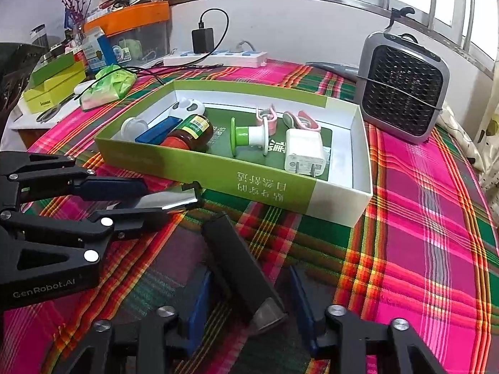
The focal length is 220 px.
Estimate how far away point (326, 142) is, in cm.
20.7
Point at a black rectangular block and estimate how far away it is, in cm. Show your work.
Position in the image: (239, 270)
Opposite edges: (225, 281), (257, 265)
Apparent span = √((257 − 225)² + (281 − 265)²) = 36 px
Physical span ≈ 1.8 cm
Distance = focal length × physical span / apparent span = 220 × 1.8 / 36 = 11.0 cm
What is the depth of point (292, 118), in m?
0.206
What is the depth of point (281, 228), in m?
0.146
